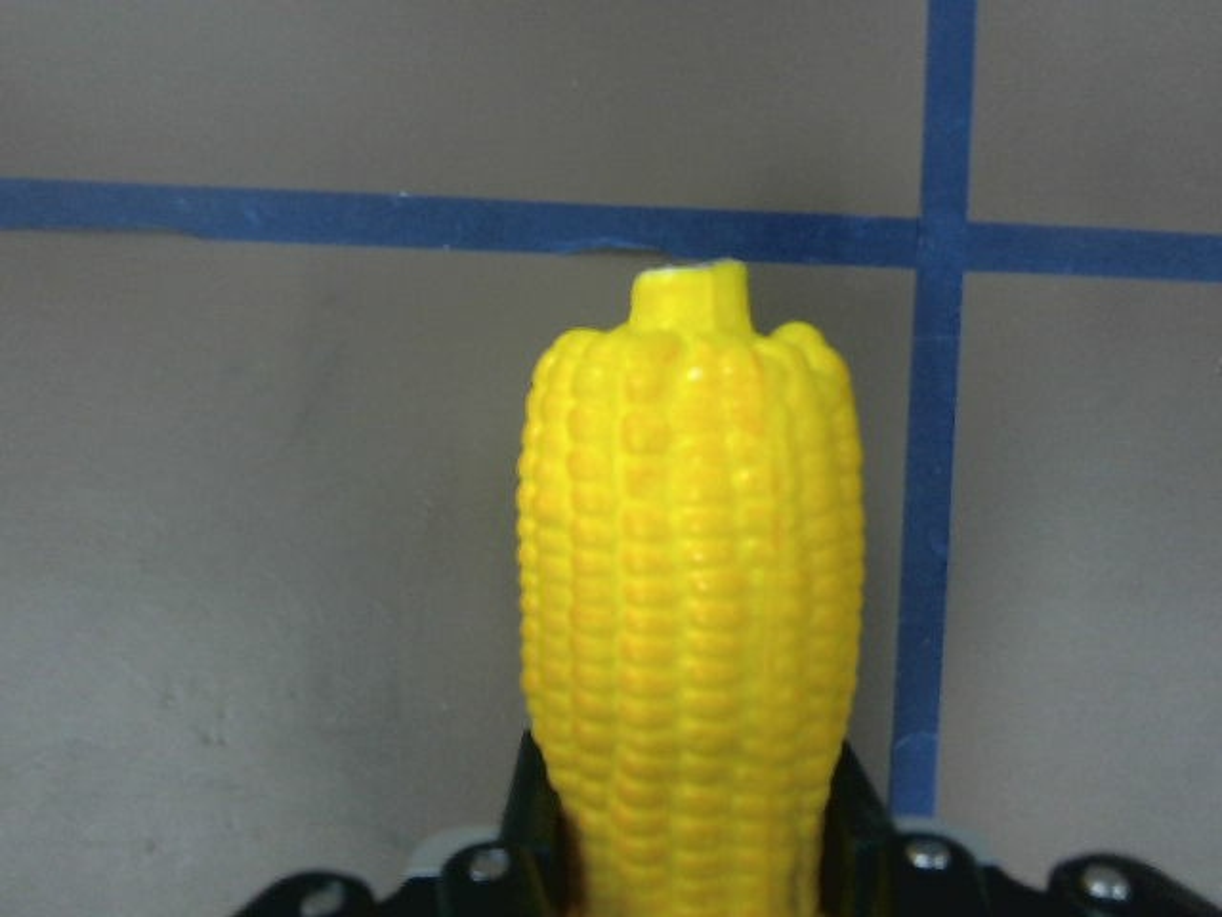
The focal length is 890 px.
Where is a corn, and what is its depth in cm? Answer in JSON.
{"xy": [690, 491], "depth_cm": 11.6}
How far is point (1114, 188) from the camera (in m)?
0.179
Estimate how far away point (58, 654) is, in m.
0.171
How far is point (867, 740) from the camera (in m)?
0.185
